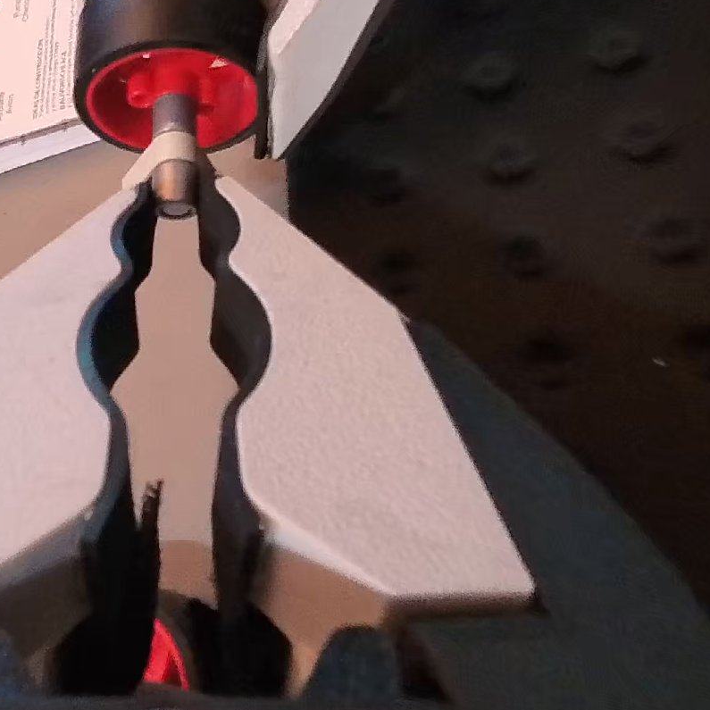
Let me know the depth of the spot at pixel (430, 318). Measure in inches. The spot at pixel (430, 318) sits about 5.9 inches away.
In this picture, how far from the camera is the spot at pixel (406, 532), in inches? Around 2.9 inches.
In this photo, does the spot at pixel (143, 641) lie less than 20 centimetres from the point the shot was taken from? yes
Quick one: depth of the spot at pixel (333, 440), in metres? About 0.081 metres from the camera.
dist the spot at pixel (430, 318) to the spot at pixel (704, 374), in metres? Best guess: 0.044 metres.
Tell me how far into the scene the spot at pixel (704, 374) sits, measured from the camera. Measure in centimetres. I'd estimate 13.8 centimetres.
